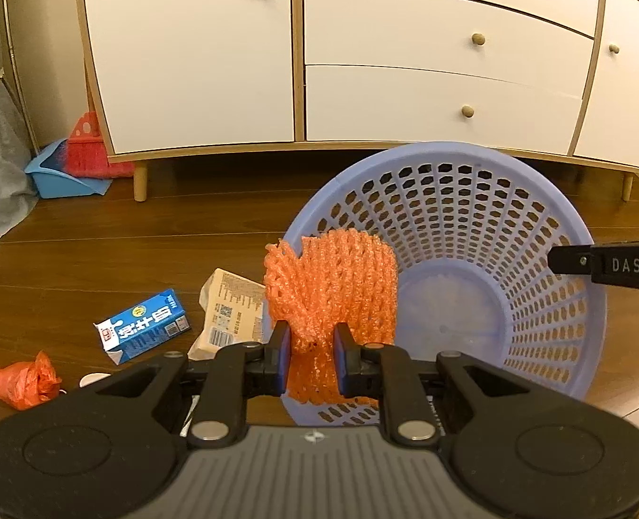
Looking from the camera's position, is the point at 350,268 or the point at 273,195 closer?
the point at 350,268

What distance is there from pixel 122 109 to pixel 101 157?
283 mm

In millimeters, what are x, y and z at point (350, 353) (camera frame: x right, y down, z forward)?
(10, 29, 107)

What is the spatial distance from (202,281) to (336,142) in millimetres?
334

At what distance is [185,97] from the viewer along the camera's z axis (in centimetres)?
52.5

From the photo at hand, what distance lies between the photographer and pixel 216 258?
21.85 inches

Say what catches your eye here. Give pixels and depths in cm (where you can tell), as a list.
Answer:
- lavender perforated plastic basket [534, 246]: 22.8 cm
- brown wooden floor [110, 246]: 57.6 cm
- blue milk carton [144, 325]: 39.9 cm
- orange foam mesh fruit sleeve [329, 285]
- crumpled orange plastic bag [21, 380]
- beige wrapper [228, 316]: 38.2 cm

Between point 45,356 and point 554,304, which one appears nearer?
point 554,304

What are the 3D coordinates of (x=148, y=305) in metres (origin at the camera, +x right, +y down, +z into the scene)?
(-0.224, 0.062, 0.419)

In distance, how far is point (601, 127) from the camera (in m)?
0.565

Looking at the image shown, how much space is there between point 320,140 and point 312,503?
24.06 inches

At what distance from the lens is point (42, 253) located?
555 millimetres

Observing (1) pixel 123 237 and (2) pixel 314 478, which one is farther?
(1) pixel 123 237

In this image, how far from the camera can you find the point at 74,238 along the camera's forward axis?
59.3 centimetres

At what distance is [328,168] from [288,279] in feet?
2.156

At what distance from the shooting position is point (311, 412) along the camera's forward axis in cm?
22.3

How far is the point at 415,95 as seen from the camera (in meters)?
0.546

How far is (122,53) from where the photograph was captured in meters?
0.453
